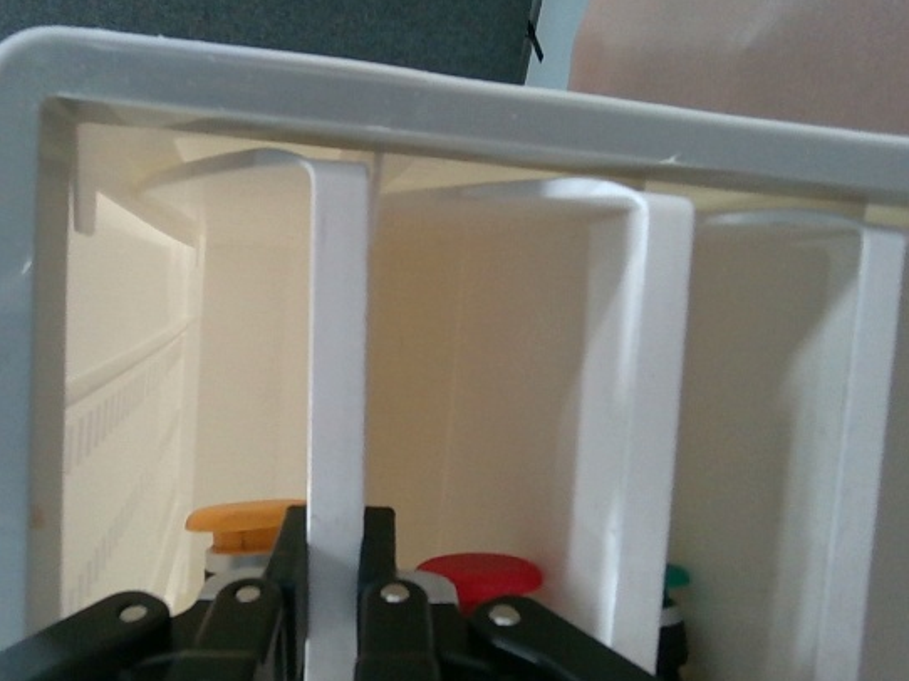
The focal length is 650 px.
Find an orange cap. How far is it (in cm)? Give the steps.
Pixel: (242, 525)
Endpoints: (244, 503), (247, 553)
Apparent size = sqrt((247 - 244)**2 + (553 - 503)**2) = 50 px
Actual size ~ 1.4 cm
Distance from the camera = focal length * actual size / apparent size = 650 * 1.4 / 50 = 18.2 cm
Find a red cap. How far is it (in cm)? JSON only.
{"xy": [483, 576], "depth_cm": 18.6}
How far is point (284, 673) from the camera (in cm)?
12.0
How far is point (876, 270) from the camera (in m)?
0.17
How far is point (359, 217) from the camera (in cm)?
13.2
